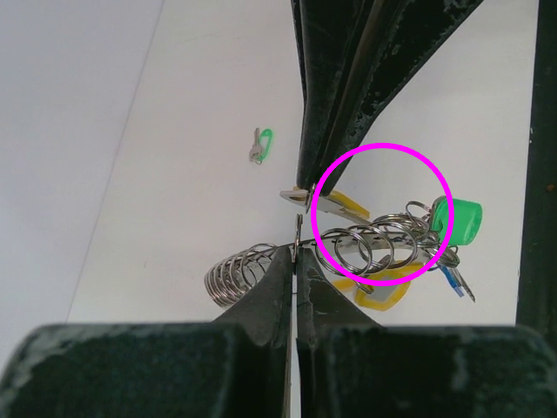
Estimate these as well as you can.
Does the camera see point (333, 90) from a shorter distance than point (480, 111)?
Yes
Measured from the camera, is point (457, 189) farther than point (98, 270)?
No
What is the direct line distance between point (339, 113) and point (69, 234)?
~0.718 metres
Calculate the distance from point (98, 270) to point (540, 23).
~0.738 metres
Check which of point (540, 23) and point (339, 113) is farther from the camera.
Point (540, 23)
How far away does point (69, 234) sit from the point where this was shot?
~0.699 metres
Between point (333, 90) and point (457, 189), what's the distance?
~0.326 metres
